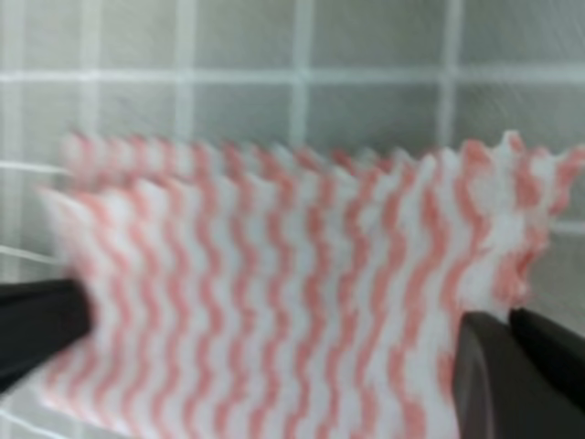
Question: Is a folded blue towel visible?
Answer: no

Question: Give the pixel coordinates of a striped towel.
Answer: (x=302, y=303)

